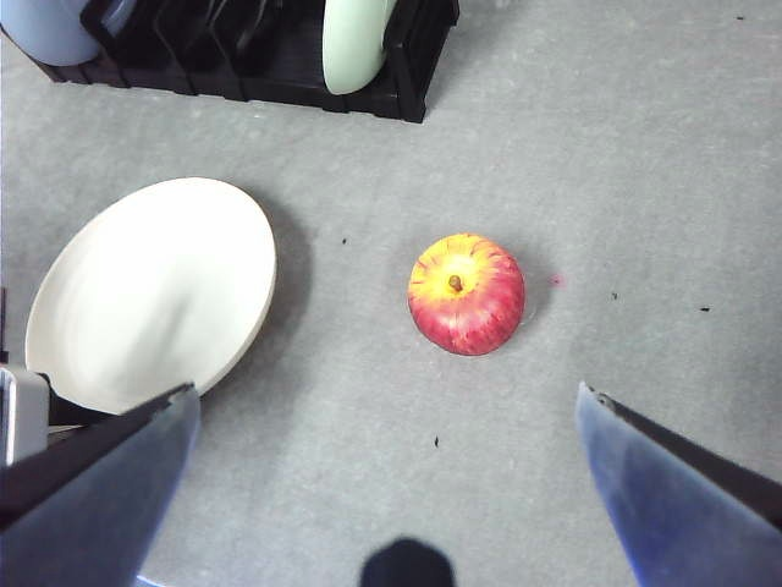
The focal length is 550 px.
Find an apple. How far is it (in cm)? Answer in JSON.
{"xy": [466, 290], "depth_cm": 31.8}
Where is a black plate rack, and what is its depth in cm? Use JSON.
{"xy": [237, 49], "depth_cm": 47.6}
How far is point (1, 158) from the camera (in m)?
0.537
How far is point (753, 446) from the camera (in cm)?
30.9
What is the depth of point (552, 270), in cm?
37.5
